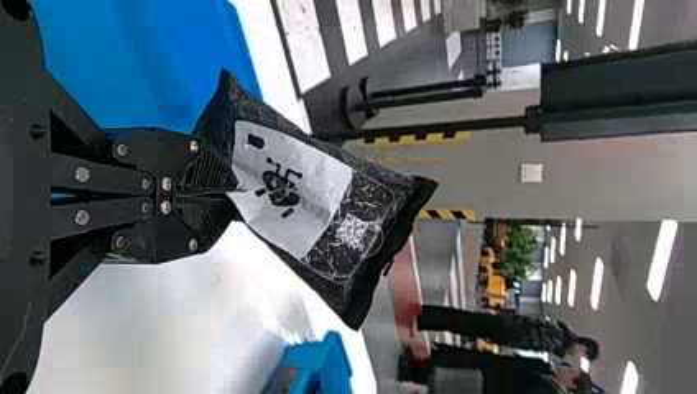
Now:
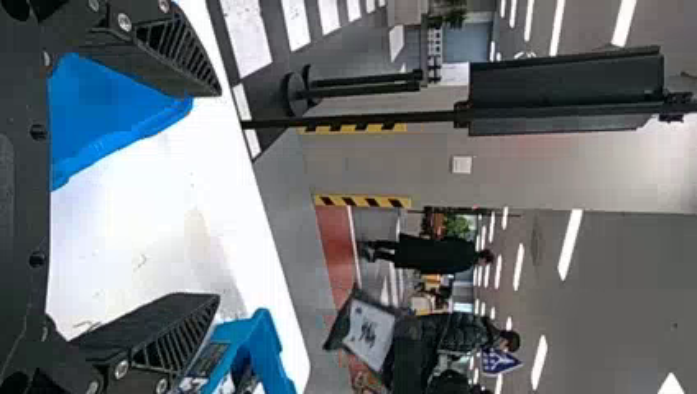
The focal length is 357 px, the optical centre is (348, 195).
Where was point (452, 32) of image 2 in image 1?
[512, 33]
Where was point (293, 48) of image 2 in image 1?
[351, 61]
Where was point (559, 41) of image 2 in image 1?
[640, 33]
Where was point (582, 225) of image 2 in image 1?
[677, 239]
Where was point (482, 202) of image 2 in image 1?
[554, 213]
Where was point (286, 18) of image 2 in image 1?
[344, 32]
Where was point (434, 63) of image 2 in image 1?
[493, 67]
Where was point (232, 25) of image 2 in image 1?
[293, 44]
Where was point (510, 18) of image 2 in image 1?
[578, 14]
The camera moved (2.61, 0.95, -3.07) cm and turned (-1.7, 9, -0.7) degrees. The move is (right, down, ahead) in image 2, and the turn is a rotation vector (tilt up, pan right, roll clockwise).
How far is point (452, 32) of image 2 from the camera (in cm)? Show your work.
In image 1: (512, 33)
Lens distortion: small
Corrected for the turn = (512, 33) rotated by (1.7, -9, 0.7) degrees = (452, 31)
Disparity in y = 31 - 32 = -1 px, too small to triangulate
Estimated depth ≈ 1160.9 cm
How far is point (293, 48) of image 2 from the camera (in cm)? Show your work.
In image 1: (351, 61)
Lens distortion: small
Corrected for the turn = (351, 61) rotated by (1.7, -9, 0.7) degrees = (296, 47)
Disparity in x = 296 - 293 = 3 px, too small to triangulate
Estimated depth ≈ 251.8 cm
